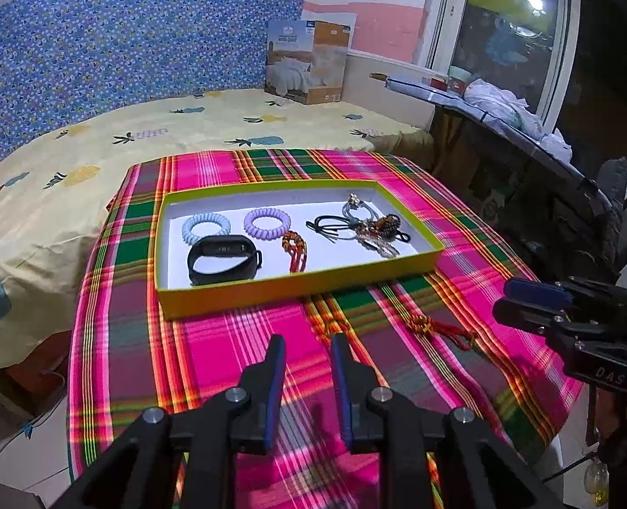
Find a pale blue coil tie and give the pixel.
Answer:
[205,229]

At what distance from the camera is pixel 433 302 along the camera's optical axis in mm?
256

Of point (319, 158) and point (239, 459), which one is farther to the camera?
point (319, 158)

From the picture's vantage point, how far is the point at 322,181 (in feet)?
1.117

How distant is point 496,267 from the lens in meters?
0.333

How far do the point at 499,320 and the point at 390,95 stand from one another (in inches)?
59.93

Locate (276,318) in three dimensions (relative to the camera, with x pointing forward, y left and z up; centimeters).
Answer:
(21.0, 2.9, -5.1)

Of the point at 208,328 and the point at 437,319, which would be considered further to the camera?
the point at 437,319

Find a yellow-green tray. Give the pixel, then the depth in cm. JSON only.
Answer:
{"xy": [293, 284], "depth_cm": 21.2}

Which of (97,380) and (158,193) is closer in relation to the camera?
(97,380)

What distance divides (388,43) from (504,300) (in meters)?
1.690

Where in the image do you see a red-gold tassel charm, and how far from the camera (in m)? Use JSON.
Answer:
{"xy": [437, 328], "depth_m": 0.226}

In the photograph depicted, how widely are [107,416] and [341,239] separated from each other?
0.277 metres

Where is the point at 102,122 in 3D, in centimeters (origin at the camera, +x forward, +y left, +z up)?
(81.5, 90.3, 59.6)

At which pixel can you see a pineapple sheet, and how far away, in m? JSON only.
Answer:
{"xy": [89, 153], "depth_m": 0.590}

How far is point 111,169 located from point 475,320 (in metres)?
0.780

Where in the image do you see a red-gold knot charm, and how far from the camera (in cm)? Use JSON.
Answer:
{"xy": [295, 251], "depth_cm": 26.8}

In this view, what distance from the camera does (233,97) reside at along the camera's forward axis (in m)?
1.264

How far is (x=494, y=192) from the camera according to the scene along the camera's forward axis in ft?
3.927

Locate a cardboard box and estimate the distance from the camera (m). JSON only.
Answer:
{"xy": [306, 62], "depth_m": 1.200}

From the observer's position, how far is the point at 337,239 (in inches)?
11.82

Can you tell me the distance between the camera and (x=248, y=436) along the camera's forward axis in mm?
60

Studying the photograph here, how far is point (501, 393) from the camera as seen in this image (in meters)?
0.177
